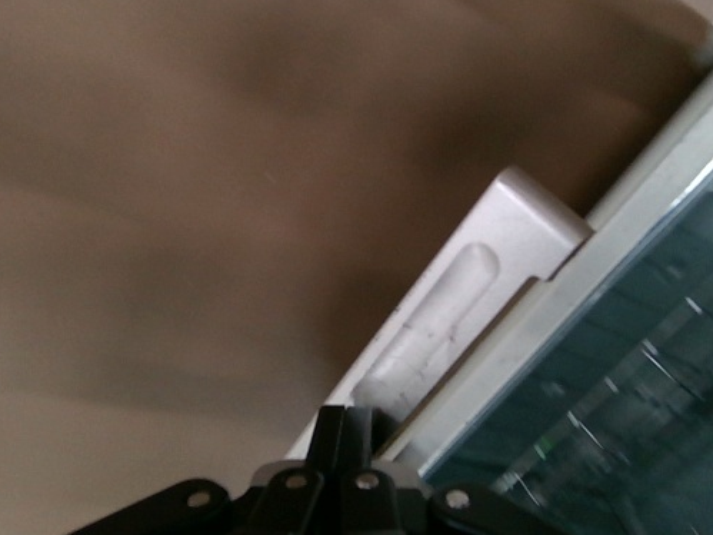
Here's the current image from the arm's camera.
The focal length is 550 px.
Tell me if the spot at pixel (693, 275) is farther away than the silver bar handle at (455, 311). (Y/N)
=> Y
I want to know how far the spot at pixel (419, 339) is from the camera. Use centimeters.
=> Around 16 cm
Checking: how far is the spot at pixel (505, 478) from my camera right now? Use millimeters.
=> Around 333 mm
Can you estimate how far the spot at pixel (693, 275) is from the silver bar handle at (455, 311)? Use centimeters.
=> Around 17 cm
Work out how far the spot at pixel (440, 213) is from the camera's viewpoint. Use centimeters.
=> Around 28 cm
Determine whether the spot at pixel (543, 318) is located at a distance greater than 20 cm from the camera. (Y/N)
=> N
